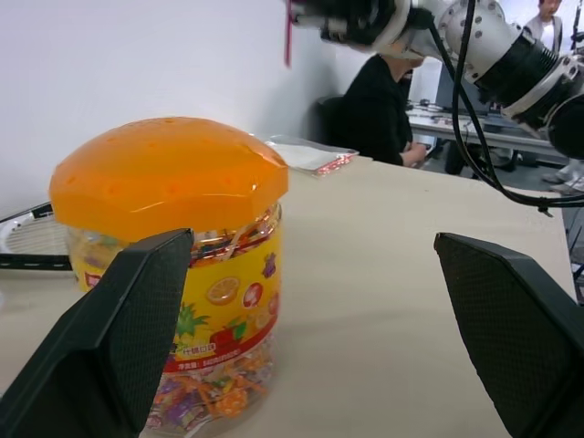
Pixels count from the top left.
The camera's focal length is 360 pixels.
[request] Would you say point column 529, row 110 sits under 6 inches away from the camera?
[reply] no
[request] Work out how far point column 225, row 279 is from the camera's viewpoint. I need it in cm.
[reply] approximately 19.7 centimetres
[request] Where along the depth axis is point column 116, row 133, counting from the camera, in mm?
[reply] approximately 211 millimetres
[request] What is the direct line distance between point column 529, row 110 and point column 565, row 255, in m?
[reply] approximately 0.307 metres
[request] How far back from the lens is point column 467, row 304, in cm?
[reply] approximately 8.6 centimetres
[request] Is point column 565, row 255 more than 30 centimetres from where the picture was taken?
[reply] yes
